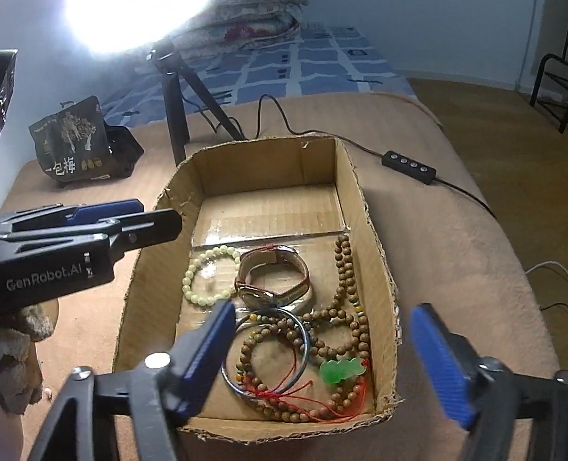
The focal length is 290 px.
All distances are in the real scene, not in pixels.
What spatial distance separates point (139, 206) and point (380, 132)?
0.35 meters

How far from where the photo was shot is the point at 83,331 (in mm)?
238

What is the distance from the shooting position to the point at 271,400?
0.566 ft

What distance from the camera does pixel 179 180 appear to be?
284 millimetres

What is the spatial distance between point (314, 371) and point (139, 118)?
2.203 ft

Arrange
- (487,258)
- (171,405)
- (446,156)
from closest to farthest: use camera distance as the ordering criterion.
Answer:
1. (171,405)
2. (487,258)
3. (446,156)

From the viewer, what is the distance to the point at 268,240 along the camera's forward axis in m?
0.28

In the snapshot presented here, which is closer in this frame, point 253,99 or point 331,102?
point 331,102

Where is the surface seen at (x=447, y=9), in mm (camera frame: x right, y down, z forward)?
(845, -1224, 1045)

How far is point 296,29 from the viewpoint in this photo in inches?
35.68

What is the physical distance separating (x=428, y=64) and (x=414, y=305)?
1677mm

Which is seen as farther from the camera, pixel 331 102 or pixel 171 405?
pixel 331 102

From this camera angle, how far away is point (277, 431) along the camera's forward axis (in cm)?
12.8

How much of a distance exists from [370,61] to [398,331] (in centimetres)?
80.1

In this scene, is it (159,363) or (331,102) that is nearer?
(159,363)

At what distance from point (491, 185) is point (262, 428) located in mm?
963

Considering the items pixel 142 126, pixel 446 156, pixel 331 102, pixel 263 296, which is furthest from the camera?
pixel 142 126

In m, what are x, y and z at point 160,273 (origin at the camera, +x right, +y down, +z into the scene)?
(-0.106, 0.037, 0.231)

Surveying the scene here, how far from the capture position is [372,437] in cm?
15.4

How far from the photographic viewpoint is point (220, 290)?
248mm

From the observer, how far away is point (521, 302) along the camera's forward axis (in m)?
0.20

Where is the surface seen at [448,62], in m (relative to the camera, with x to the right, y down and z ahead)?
(0.939, -1.004, 1.295)

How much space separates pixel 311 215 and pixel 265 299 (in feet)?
0.36
